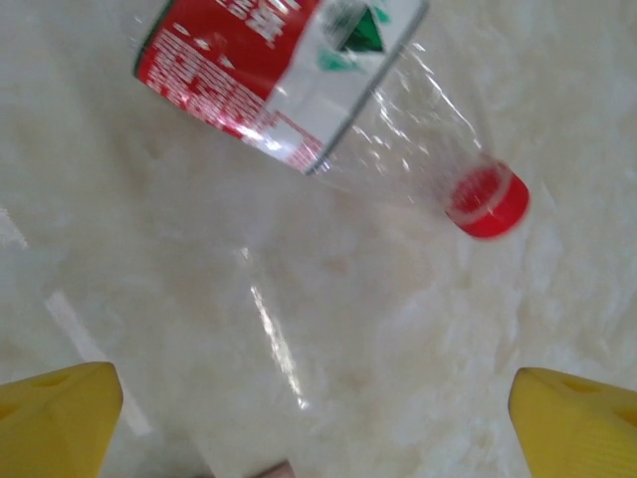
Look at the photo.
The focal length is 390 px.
If a person looks straight into the lens, is the red cap located at (492, 198) on their right side relative to the bottle located at (350, 90)?

no

If the photo is trimmed a little at a time from the bottom, which of the bottle located at (350, 90) or the red cap located at (492, 198) gets cut off first?

the red cap

Suppose the image is rotated so its left edge becomes the top edge. Would the red cap located at (492, 198) be above or below the bottle located at (350, 90)?

below

